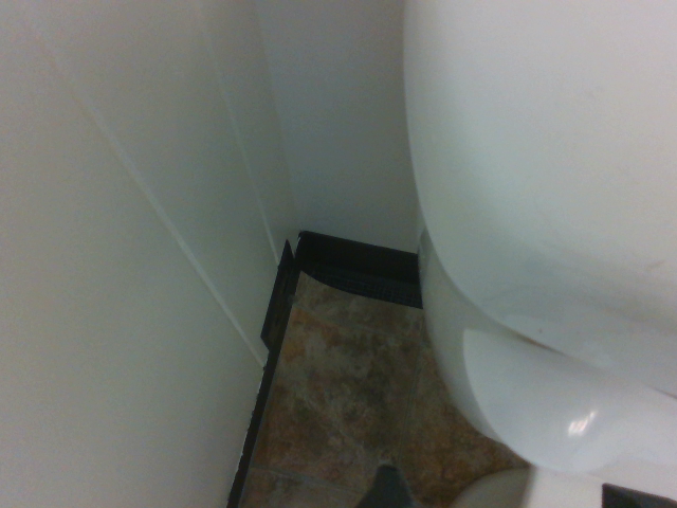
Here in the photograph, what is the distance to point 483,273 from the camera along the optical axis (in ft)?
0.553

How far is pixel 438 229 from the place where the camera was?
0.575 ft

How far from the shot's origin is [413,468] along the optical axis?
91.7 centimetres

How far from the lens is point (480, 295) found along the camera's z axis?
0.173m

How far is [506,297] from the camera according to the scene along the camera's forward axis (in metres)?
0.168

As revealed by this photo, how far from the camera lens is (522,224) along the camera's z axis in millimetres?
157

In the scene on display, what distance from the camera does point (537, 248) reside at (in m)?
0.157

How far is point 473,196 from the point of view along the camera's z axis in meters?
0.163

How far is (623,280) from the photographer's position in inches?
5.93
